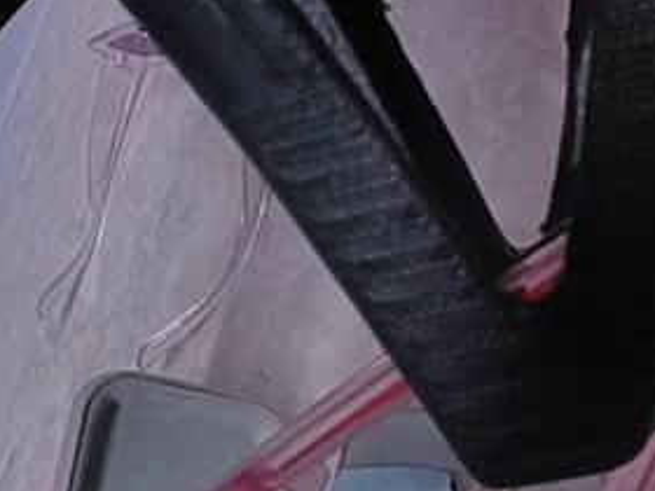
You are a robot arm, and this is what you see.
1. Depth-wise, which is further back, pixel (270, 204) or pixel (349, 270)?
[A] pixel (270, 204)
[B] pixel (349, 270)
A
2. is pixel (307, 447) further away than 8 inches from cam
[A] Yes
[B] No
B
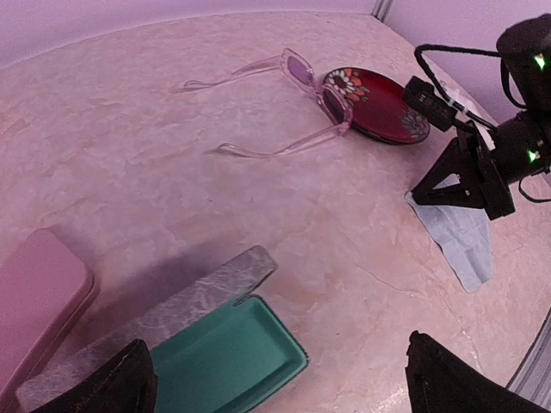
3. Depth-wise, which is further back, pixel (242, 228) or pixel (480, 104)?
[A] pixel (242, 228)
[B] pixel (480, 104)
B
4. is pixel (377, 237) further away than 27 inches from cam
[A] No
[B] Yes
A
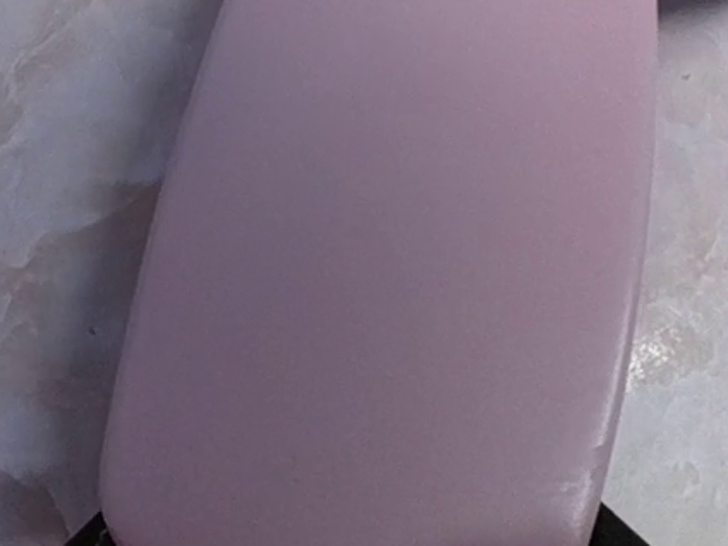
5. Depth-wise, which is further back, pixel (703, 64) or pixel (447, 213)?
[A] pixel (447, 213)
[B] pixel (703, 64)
B
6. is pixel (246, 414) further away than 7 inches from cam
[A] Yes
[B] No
B
